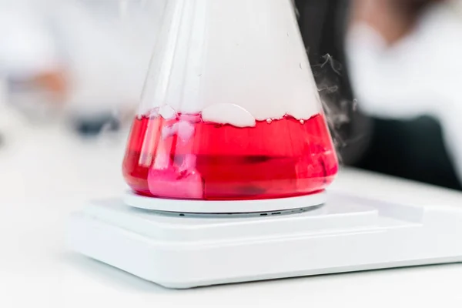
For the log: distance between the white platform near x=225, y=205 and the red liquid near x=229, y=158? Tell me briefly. Straight line: 23 mm.
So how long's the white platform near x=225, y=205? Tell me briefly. around 100 mm
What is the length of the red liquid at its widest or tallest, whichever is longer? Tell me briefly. About 106 mm.
